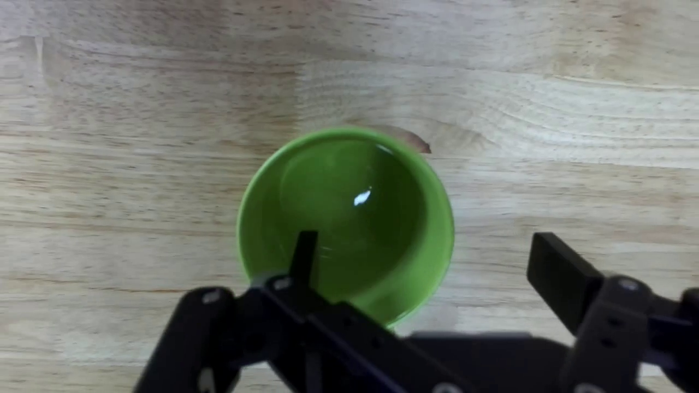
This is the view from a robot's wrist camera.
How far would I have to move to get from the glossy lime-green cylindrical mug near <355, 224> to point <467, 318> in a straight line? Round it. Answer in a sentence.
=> I get 11 centimetres.
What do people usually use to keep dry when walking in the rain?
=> An umbrella or a raincoat.
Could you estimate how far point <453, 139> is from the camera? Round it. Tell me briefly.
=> Close to 24 centimetres.
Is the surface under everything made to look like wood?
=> Yes, it has wood grain.
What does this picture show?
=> It shows a robot gripper's black fingers close to a round green container on a light wooden surface.
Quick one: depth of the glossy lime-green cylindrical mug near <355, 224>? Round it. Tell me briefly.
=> Roughly 24 centimetres from the viewpoint.
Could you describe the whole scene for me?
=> A shiny green bowl or cup sits on a pale wooden surface, seen from above. The black fingers of a gripper reach in from the bottom of the view, with one of them overlapping the green container. The rest of the visible surface is mostly clear, showing its wood grain.
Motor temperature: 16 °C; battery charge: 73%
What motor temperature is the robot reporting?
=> The motor temperature is 16 °C.
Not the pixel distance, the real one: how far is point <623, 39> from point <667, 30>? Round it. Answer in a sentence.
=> My estimate is 3 centimetres.
